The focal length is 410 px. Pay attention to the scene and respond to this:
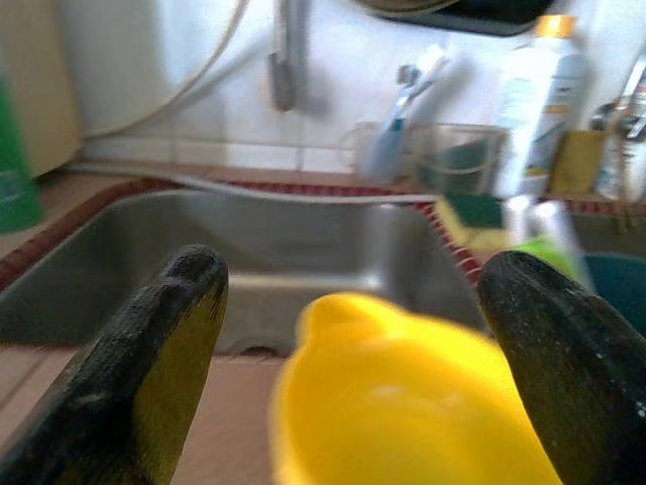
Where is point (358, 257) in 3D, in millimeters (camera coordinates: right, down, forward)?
(46, 23, 577)

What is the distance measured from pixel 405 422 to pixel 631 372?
0.14 metres

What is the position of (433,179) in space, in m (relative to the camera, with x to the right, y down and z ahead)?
(0.133, -0.077, 0.508)

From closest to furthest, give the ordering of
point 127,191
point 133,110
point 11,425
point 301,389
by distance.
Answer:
point 301,389
point 11,425
point 127,191
point 133,110

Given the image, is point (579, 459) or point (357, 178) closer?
point (579, 459)

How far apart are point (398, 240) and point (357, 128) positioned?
16.4cm

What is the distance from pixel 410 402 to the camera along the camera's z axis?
0.19 metres

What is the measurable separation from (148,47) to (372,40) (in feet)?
0.97

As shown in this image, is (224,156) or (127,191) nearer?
(127,191)

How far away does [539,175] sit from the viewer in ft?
1.77

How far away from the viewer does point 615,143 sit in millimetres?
575

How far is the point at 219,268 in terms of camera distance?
0.10 m

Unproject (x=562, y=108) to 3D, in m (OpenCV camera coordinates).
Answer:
(0.296, -0.165, 0.507)

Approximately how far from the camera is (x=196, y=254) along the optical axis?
94 millimetres

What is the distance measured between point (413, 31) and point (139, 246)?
1.486 ft

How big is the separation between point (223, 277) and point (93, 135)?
585mm

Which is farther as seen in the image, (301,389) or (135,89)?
(135,89)

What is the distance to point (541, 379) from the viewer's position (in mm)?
77

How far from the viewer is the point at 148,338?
6.4 centimetres

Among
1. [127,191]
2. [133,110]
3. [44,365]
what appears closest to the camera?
[44,365]

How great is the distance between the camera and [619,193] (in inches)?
22.91

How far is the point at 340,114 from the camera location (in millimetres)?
581

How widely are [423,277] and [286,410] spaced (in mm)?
360
